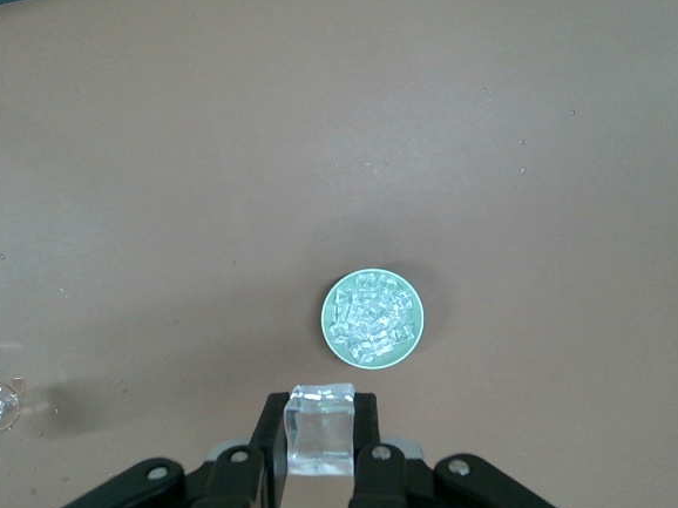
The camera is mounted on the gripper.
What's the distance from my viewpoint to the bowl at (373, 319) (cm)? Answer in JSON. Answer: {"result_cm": 60.7}
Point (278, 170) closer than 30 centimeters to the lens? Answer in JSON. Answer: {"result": false}
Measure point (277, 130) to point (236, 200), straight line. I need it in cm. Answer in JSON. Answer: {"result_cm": 11.0}
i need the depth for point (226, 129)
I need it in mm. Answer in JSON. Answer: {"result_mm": 621}
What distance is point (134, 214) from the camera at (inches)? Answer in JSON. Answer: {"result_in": 25.0}
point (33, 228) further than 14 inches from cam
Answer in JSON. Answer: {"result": true}
